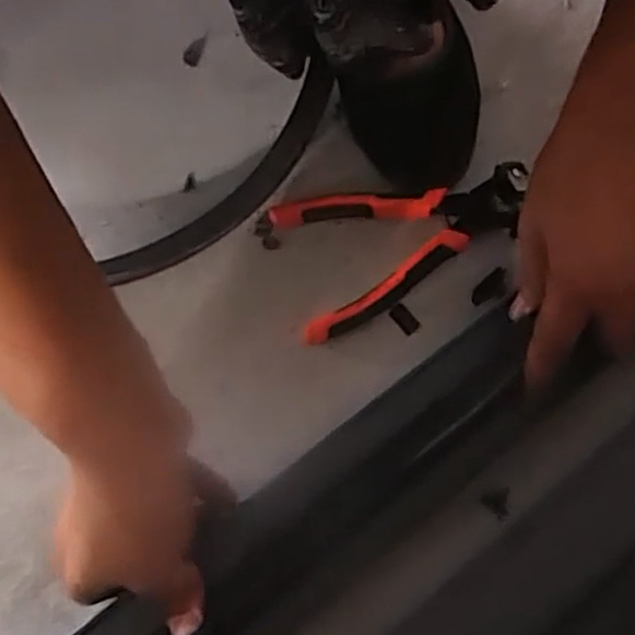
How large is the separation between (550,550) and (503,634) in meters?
0.05

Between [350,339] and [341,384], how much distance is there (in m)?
0.03

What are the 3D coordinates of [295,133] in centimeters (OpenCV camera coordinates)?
(-1.2, -11.9, 49.7)

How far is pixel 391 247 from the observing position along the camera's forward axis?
1.633 feet

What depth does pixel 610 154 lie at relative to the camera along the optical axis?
14.05 inches

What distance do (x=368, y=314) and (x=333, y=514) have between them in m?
0.12

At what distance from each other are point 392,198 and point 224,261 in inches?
4.56

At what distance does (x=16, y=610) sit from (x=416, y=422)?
24.3cm

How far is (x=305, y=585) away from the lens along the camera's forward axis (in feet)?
1.33

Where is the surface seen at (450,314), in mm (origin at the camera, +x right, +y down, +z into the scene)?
(86, -3, 487)

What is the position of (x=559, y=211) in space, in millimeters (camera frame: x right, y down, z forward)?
(120, -53, 370)

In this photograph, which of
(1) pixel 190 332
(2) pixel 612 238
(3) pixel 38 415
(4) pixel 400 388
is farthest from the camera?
(1) pixel 190 332

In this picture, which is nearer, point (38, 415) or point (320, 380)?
point (38, 415)

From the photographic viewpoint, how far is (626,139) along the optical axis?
0.35 m

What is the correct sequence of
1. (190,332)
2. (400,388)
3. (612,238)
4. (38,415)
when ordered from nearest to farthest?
(38,415) < (612,238) < (400,388) < (190,332)

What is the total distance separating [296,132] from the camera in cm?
49.7

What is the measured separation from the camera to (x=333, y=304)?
0.50m

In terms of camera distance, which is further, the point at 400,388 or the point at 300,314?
the point at 300,314

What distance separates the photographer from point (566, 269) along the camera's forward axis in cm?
37.3

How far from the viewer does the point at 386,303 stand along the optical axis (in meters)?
0.48

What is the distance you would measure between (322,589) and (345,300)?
17.3cm

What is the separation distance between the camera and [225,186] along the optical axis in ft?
1.75

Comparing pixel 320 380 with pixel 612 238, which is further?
pixel 320 380
